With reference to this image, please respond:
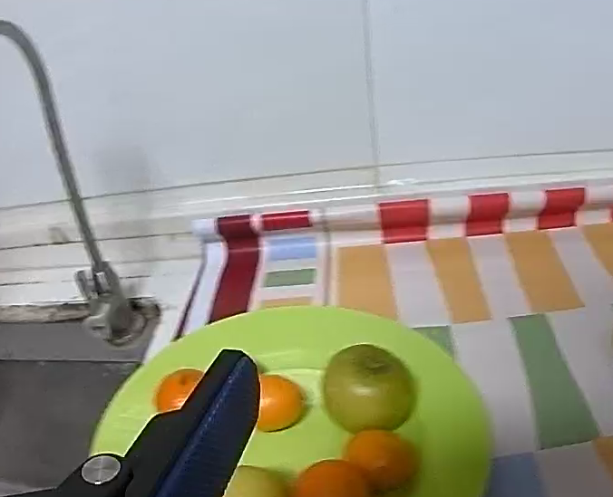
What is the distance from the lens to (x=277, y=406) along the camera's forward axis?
30.0 cm

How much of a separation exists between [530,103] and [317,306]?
0.24 m

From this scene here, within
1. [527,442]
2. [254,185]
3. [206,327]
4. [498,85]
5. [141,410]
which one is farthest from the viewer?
[254,185]

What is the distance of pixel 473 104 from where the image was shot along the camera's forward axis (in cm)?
41.8

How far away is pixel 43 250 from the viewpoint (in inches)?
20.01

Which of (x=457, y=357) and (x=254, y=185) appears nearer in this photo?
(x=457, y=357)

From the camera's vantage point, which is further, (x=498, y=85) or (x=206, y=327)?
(x=498, y=85)

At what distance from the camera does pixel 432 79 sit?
16.16 inches

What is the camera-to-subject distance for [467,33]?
387 mm

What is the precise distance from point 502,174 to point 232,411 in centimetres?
39.8

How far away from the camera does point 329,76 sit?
16.41 inches

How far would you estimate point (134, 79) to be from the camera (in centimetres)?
42.8

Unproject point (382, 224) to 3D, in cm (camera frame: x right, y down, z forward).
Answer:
(6.3, -1.9, 45.9)

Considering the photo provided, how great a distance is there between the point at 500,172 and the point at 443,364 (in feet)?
0.67

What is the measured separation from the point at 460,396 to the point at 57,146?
0.30 meters

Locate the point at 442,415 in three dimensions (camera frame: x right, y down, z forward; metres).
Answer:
(0.071, 0.092, 0.288)

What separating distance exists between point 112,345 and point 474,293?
28.7 cm

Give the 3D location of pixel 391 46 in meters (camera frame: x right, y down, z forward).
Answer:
(0.060, -0.153, 0.399)

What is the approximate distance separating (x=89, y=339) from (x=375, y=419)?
27.4 centimetres

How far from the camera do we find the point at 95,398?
39.0cm

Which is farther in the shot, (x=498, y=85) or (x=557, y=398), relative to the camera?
(x=498, y=85)

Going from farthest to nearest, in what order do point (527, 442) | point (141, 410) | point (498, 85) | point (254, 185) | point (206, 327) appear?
point (254, 185) → point (498, 85) → point (206, 327) → point (141, 410) → point (527, 442)

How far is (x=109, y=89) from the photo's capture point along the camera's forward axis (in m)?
0.43
